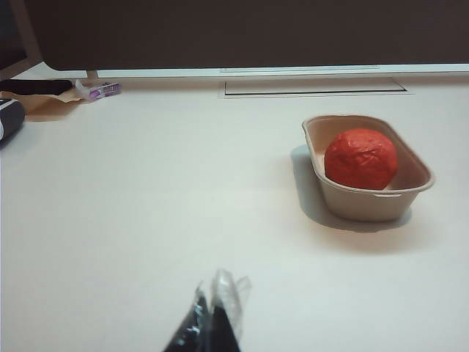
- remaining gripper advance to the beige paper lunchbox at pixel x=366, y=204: 20 cm
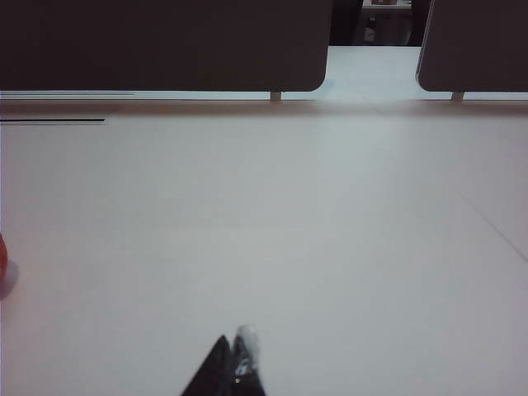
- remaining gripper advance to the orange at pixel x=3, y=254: 18 cm
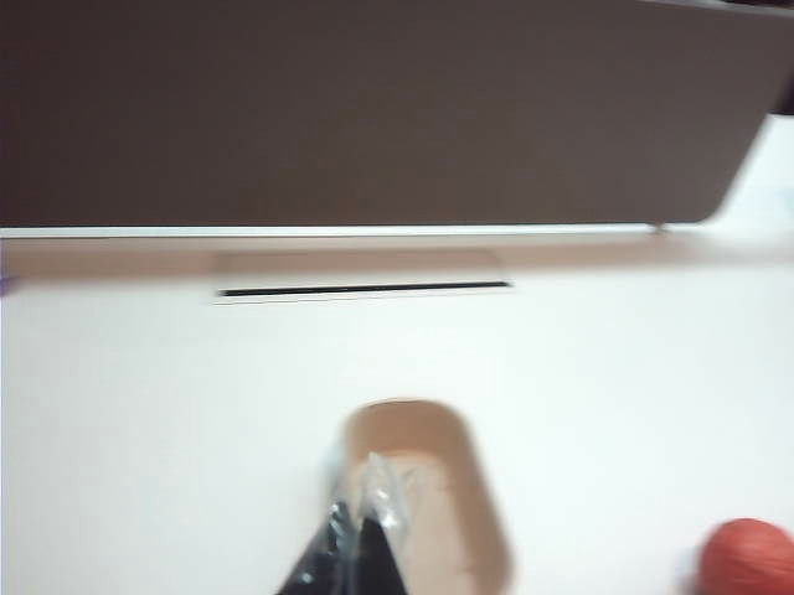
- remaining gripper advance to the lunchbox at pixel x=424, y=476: 30 cm
